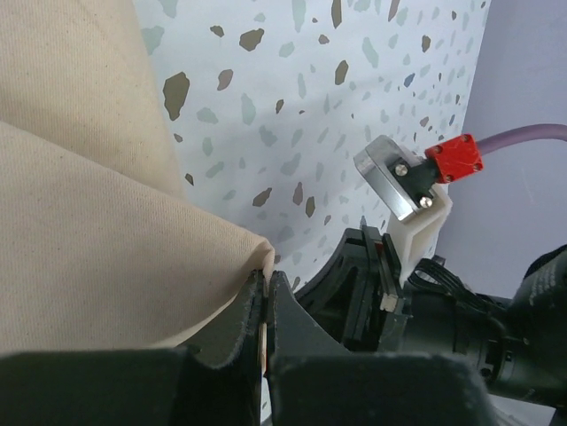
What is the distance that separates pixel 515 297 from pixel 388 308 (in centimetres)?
7.4

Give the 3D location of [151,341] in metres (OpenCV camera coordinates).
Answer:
(-0.062, 0.056, 0.153)

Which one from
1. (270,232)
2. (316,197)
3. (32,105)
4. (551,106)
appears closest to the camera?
(32,105)

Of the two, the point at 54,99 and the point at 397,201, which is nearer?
the point at 54,99

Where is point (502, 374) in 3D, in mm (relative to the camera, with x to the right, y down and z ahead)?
(112, 83, 180)

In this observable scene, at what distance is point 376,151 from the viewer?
0.569 ft

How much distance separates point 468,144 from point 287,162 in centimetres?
14.1

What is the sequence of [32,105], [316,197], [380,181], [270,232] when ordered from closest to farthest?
[32,105] → [380,181] → [270,232] → [316,197]

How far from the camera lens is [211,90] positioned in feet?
0.65

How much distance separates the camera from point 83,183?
136mm

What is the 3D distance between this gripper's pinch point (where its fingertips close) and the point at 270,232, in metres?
0.13

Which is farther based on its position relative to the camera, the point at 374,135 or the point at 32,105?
the point at 374,135

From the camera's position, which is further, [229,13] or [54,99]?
[229,13]

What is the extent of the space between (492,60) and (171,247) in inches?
19.81

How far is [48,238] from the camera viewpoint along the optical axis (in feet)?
0.43

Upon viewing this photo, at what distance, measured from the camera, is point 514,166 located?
0.50 meters

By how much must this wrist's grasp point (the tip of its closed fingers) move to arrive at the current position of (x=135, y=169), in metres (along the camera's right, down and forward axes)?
(-0.065, -0.047, 0.015)

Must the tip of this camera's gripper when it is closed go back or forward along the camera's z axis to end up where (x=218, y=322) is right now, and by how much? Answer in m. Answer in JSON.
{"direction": "back", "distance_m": 0.060}

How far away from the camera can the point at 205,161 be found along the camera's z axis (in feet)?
0.70

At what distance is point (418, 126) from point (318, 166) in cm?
17.2

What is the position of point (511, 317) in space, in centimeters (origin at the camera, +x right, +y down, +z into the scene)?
(11.6, 5.3, 17.9)

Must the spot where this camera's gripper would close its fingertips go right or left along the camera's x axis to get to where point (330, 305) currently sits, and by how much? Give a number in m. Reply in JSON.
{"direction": "right", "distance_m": 0.031}

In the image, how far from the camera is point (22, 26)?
123 millimetres

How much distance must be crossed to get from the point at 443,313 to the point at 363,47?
21.0 centimetres

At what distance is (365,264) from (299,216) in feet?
0.42

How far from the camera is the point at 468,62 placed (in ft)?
1.39

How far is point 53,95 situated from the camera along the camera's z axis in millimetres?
135
